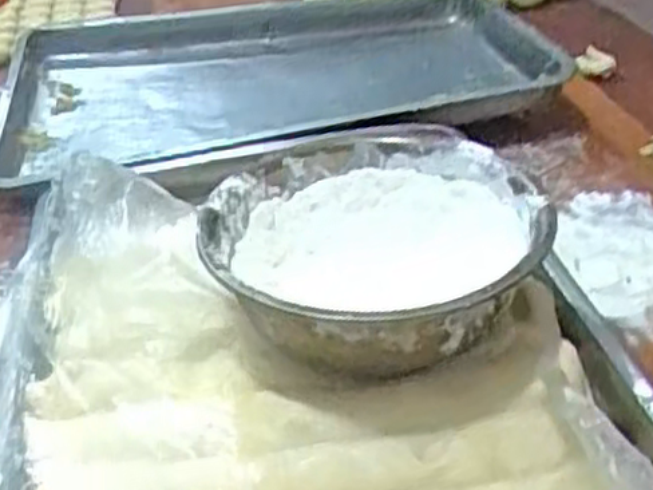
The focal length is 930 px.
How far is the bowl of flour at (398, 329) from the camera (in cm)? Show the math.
Edge pixels: (195, 241), (554, 241)
True size ≈ 24.6 cm
Apparent size = 554 − 195 = 359 px
Depth = focal length × true size / apparent size = 930 × 24.6 / 359 = 63.7 cm
